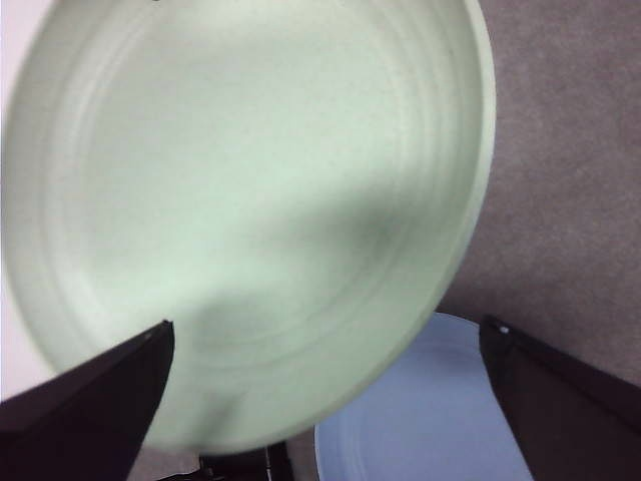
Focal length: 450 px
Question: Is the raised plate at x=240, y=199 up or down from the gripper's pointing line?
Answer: up

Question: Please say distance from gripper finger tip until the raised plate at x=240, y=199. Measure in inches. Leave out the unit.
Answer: 3.3

